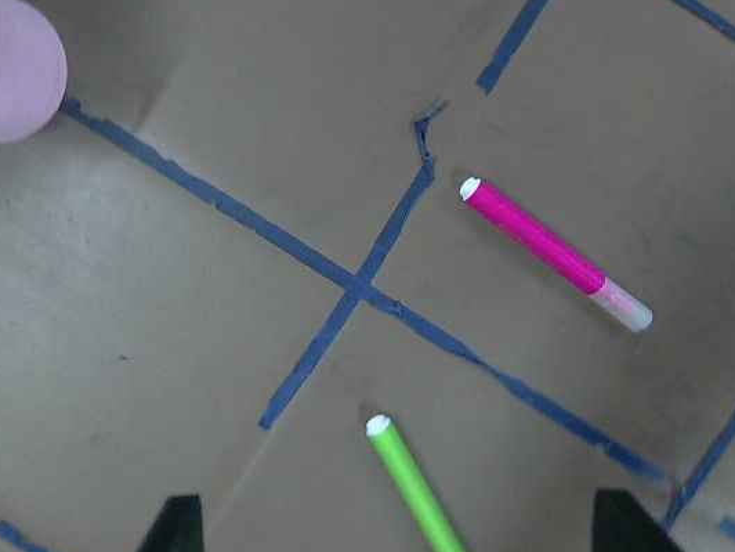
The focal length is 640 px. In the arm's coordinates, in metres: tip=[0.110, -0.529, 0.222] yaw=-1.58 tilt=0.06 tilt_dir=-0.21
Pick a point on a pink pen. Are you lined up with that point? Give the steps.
Pink pen: at (477, 192)
Spot straight below the gripper: (364, 362)
Offset right in the picture ~ 0.064 m
Offset up in the picture ~ 0.099 m
Picture right, in the arm's axes = (cos(yaw), sin(yaw)) = (cos(-1.58), sin(-1.58)) = (-0.009, -1.000)
Picture up, in the arm's axes = (-sin(yaw), cos(yaw)) = (1.000, -0.009)
Move = offset right * picture right + offset up * picture up = 0.064 * (-0.009, -1.000) + 0.099 * (1.000, -0.009) = (0.098, -0.065) m
New position = tip + move = (0.110, -0.529) + (0.098, -0.065) = (0.208, -0.594) m
Length of the move = sqrt(0.098**2 + (-0.065)**2) = 0.118 m
Lined up (within 0.02 m)? 0.118 >= 0.02, so no
